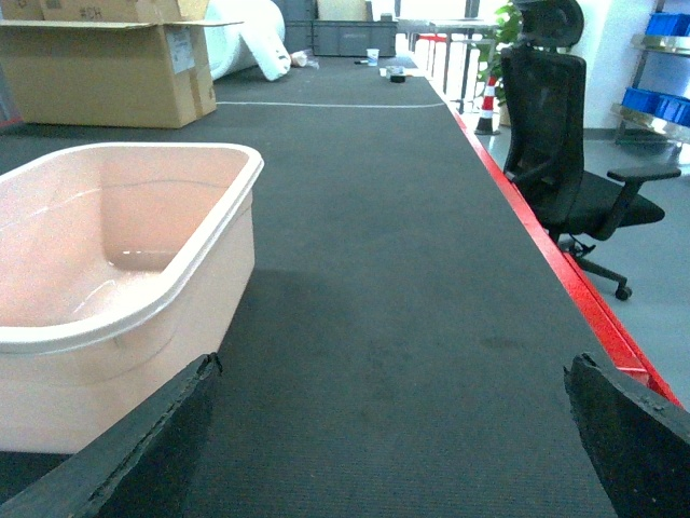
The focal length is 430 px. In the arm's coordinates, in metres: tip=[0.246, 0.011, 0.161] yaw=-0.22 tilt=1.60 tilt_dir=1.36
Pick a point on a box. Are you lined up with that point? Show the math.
Box: at (108, 387)
Where the gripper would land, going straight down: below the picture
Gap right in the picture ≈ -0.155 m
Gap up in the picture ≈ 0.109 m
Picture right, in the arm's axes = (cos(yaw), sin(yaw)) = (cos(-0.22), sin(-0.22)) = (0.976, -0.218)
Picture up, in the arm's axes = (-sin(yaw), cos(yaw)) = (0.218, 0.976)
Move = gap right * picture right + gap up * picture up = -0.155 * (0.976, -0.218) + 0.109 * (0.218, 0.976) = (-0.128, 0.140) m
New position = tip + move = (0.246, 0.011) + (-0.128, 0.140) = (0.118, 0.151) m
Distance to move = sqrt((-0.128)^2 + 0.140^2) = 0.190 m
Lined up (within 0.02 m)? 0.190 >= 0.02, so no
